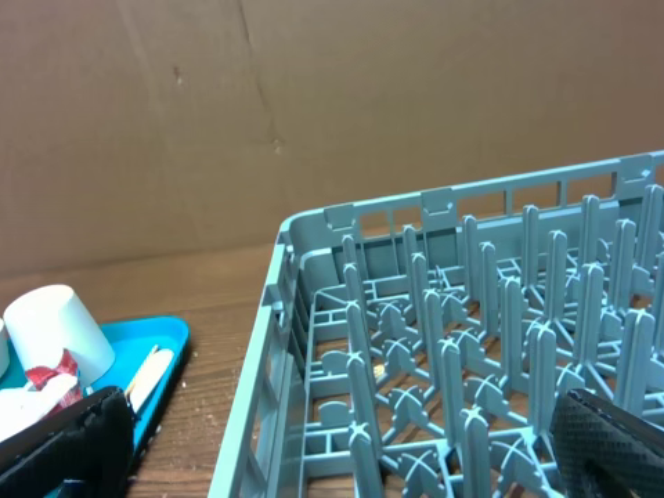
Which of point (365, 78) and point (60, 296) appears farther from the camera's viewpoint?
point (365, 78)

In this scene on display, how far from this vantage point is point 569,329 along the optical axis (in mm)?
356

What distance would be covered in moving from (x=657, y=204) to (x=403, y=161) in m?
0.288

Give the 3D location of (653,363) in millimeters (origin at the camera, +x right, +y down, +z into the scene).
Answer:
(217, 77, 295)

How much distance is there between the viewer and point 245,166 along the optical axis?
0.602m

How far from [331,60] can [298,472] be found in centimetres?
44.7

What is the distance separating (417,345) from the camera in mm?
365

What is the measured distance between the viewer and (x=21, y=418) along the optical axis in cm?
33.2

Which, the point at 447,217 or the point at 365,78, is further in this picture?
the point at 365,78

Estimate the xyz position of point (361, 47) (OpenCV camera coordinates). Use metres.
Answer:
(0.036, -0.238, 0.526)

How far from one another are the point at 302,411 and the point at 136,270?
435 mm

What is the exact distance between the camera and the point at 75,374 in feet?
1.256

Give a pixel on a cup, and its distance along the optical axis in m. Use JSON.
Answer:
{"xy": [56, 325], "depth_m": 0.395}

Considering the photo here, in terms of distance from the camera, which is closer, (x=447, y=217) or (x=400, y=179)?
(x=447, y=217)

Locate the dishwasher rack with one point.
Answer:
[527,345]

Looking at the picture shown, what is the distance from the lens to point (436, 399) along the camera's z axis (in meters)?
0.321

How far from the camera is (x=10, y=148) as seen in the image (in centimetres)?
62.1

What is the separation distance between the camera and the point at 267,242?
2.131ft

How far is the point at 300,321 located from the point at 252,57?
0.337 meters
